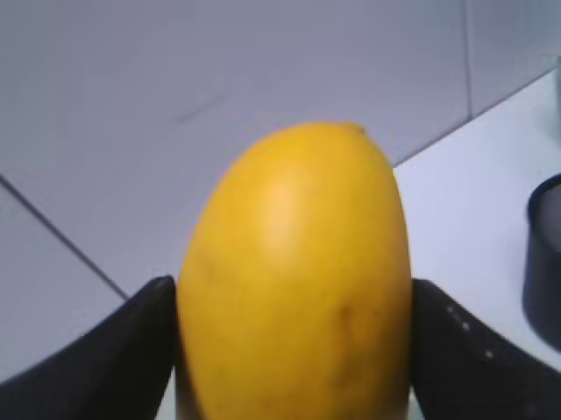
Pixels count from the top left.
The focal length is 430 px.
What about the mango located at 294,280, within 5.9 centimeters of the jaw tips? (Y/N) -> Y
